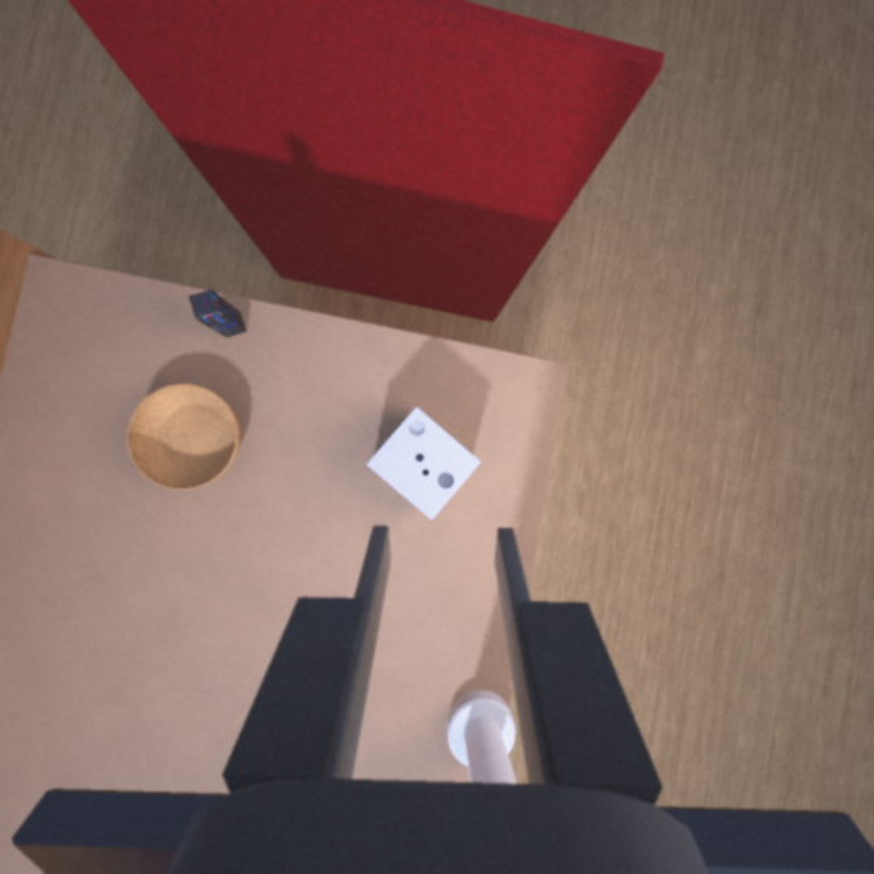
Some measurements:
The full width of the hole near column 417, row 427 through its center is 21mm.
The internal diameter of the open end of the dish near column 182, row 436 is 128mm.
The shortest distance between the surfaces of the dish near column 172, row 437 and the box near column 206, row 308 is 72mm.
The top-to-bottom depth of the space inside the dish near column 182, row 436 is 29mm.
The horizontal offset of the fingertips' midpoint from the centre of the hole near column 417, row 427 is 53mm.
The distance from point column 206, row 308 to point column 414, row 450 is 287mm.
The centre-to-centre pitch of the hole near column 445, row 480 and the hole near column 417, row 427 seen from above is 71mm.
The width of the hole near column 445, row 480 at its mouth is 20mm.
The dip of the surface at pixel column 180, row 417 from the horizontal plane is 1 deg.
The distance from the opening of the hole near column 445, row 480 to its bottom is 12mm.
